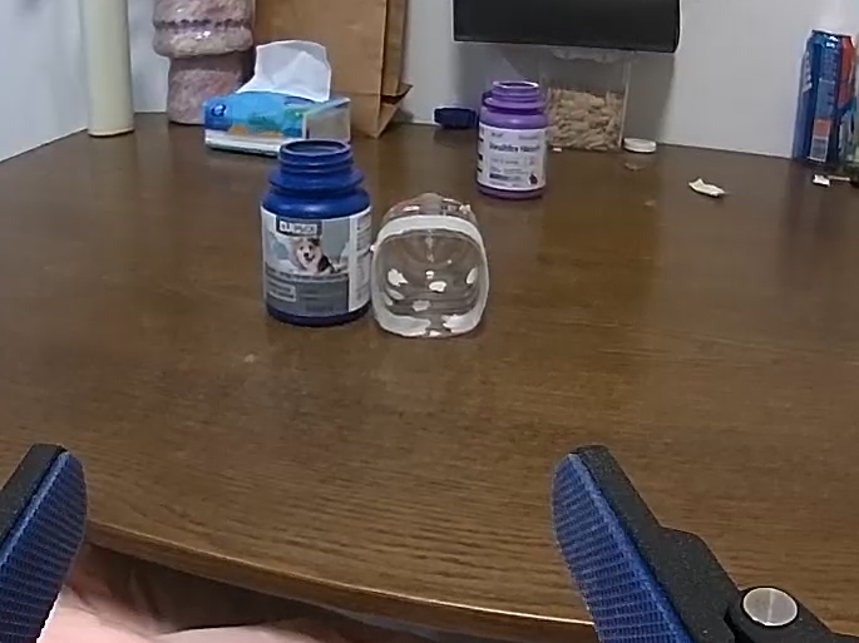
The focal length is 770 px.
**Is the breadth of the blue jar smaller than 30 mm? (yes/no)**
no

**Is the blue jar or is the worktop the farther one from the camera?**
the blue jar

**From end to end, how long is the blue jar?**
106 mm

